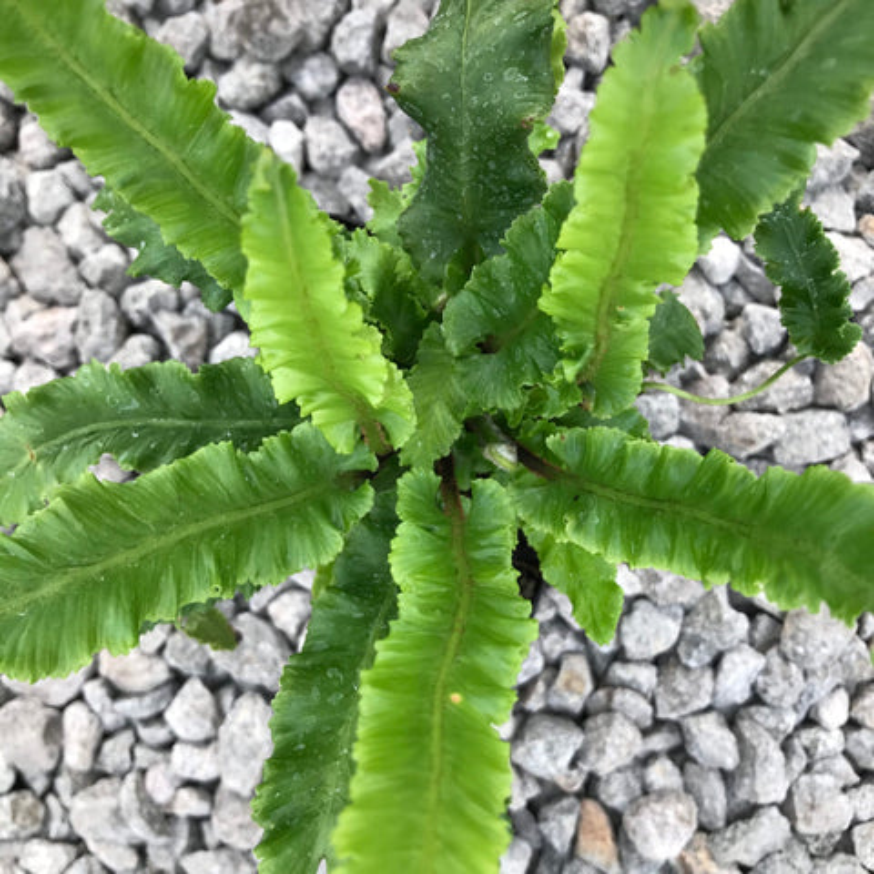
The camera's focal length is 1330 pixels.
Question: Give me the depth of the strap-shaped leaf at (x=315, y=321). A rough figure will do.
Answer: ~27 cm.

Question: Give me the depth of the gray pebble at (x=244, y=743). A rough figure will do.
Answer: ~40 cm.

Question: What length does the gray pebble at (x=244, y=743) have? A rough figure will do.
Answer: ~3 cm.

